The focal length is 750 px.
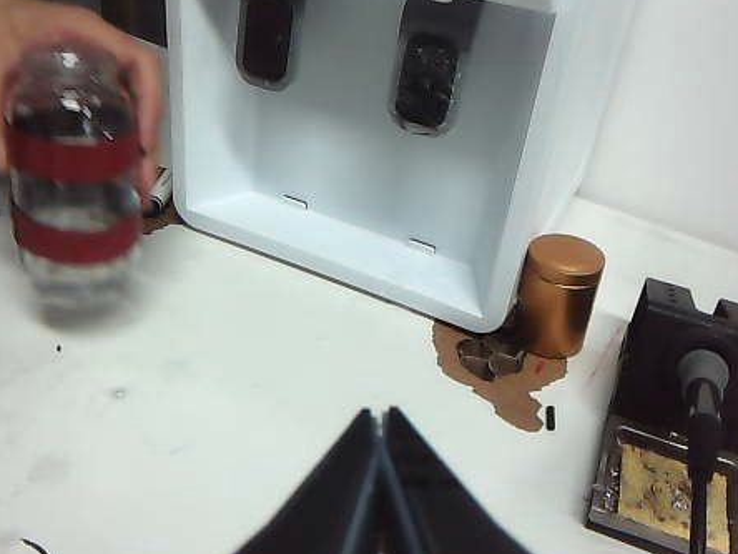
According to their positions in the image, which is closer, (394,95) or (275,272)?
(394,95)

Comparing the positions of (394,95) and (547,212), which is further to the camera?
(547,212)

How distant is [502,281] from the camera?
0.452 m

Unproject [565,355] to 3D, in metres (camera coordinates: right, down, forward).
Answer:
(0.121, 0.048, 0.470)

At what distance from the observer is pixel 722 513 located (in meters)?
0.370

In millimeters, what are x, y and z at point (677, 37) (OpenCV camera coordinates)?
(227, -176, 550)

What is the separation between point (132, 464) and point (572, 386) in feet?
0.814

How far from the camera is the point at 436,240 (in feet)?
1.628

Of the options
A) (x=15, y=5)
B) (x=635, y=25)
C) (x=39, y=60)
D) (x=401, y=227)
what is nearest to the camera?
(x=39, y=60)

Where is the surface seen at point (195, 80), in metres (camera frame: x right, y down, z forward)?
(-0.112, -0.126, 0.479)

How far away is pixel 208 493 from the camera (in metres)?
0.364

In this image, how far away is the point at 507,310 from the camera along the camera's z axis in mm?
466

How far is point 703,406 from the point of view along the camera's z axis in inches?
12.36

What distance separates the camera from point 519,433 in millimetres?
415

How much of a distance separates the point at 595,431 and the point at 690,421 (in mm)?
124

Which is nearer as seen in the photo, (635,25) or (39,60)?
(39,60)

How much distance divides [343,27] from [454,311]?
18.5 cm

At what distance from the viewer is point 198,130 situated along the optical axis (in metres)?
0.501

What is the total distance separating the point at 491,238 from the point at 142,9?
1943mm

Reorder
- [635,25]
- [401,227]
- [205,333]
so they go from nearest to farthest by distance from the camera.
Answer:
[205,333], [401,227], [635,25]

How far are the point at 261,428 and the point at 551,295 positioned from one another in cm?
18.3

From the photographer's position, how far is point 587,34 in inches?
15.74

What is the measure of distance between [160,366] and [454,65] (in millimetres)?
231
